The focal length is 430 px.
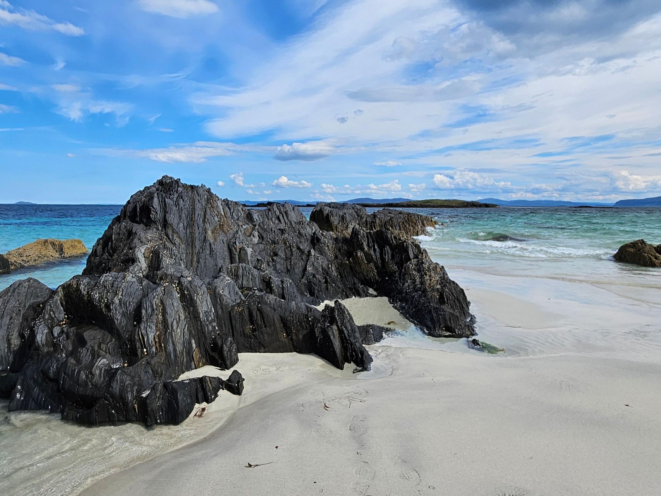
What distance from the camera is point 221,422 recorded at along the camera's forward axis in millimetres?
4263

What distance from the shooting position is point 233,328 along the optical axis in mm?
5954

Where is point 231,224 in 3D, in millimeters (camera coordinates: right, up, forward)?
(-2529, 581, 10719)

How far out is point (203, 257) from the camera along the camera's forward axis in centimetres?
959

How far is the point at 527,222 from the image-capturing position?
47.6 m

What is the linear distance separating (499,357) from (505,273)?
8.81m

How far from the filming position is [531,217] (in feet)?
197

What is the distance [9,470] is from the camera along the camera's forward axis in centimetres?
329

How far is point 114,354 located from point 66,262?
1462 cm

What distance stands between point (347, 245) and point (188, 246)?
4.03 metres

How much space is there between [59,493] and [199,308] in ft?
8.74

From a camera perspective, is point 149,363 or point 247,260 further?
point 247,260

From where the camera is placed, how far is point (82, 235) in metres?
31.6

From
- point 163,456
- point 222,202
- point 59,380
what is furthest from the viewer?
point 222,202

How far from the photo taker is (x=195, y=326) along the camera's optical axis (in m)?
5.41

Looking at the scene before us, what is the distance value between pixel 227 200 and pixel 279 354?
6890 millimetres

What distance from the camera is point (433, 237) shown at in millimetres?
31167

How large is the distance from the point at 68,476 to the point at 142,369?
127cm

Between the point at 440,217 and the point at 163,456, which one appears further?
the point at 440,217

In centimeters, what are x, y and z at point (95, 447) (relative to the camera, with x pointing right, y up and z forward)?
(-213, -181, 366)

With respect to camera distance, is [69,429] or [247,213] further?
[247,213]

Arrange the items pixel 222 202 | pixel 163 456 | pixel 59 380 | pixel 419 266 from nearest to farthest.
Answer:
pixel 163 456, pixel 59 380, pixel 419 266, pixel 222 202

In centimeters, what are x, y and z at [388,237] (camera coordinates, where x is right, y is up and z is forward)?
(131, 25, 1045)
